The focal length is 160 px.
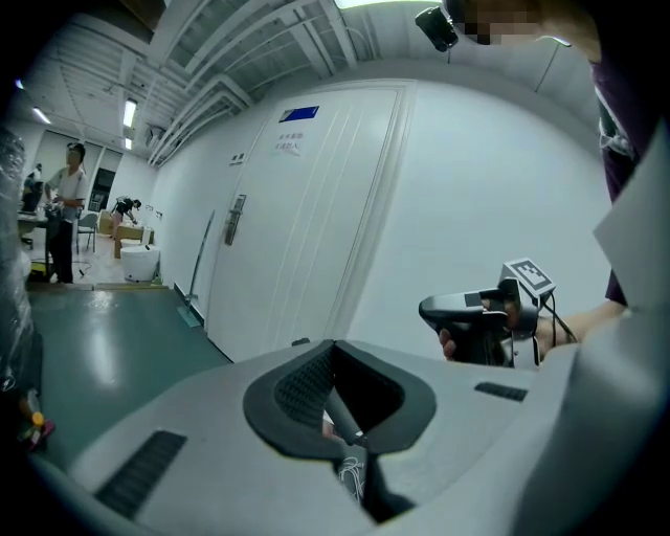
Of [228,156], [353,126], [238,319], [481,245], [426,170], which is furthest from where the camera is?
[228,156]

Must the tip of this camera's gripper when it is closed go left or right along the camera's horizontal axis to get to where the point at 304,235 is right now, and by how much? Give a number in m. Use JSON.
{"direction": "left", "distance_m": 0.158}

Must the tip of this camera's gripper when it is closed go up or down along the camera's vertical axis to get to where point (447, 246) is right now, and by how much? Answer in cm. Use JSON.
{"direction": "up", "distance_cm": 13.5}

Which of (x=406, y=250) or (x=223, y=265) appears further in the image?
(x=223, y=265)

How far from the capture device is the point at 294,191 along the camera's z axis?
785mm

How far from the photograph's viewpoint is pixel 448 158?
54.2 centimetres

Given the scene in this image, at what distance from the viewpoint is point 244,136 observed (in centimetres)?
106.8

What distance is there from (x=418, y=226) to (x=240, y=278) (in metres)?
0.99

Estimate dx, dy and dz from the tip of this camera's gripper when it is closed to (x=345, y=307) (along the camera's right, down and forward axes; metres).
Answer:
(0.040, 0.121, 0.561)

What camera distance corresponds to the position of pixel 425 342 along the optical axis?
558mm

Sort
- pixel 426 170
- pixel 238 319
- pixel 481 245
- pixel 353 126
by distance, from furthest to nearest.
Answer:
pixel 238 319 → pixel 353 126 → pixel 426 170 → pixel 481 245

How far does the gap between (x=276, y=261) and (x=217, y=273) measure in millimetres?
562

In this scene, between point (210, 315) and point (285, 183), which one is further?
point (210, 315)

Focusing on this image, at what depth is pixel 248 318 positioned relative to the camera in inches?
33.61

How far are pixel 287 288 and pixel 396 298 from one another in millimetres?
514

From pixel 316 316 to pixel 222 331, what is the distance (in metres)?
0.78

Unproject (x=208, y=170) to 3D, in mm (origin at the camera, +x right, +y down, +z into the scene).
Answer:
(-1314, -1014, 1236)

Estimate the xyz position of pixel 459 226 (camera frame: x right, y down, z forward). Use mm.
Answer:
(502, -164, 535)

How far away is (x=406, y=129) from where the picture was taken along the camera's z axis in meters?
0.60

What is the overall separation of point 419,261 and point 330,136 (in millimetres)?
806

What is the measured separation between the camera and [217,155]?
121.0cm

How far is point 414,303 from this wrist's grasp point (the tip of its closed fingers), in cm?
57.5

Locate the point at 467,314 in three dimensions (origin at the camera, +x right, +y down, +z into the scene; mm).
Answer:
(137, 49, 132)

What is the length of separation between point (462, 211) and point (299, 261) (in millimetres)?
756

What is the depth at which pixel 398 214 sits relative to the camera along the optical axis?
2.032 ft

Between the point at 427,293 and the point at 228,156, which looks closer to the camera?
the point at 427,293

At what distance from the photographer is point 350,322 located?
66.1 cm
